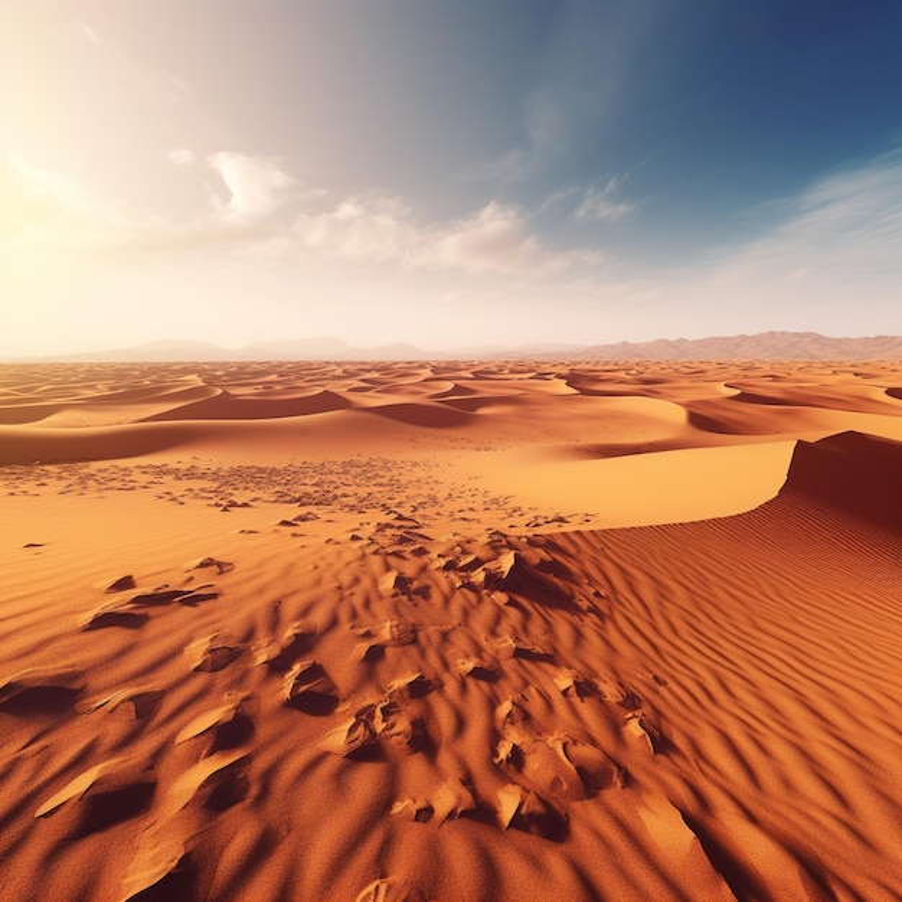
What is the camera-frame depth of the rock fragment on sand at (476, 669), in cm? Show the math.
Edge pixels: (455, 664), (497, 672)
Physical span across the view: about 37.0 cm
Span in pixels = sqrt((497 - 455)^2 + (672 - 664)^2) = 43 px
Focal length: about 440 px
Depth = focal length * physical span / span in pixels = 440 * 37.0 / 43 = 378.6 cm
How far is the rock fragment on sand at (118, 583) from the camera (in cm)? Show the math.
Edge pixels: (104, 590), (135, 581)
Physical span across the view: about 32.2 cm
Span in pixels = sqrt((135 - 104)^2 + (590 - 581)^2) = 32 px
Depth = focal length * physical span / span in pixels = 440 * 32.2 / 32 = 442.8 cm
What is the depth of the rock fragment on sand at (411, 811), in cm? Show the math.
Edge pixels: (390, 810), (433, 812)
Physical span across the view: about 25.6 cm
Span in pixels = sqrt((433 - 390)^2 + (812 - 810)^2) = 43 px
Depth = focal length * physical span / span in pixels = 440 * 25.6 / 43 = 262.0 cm
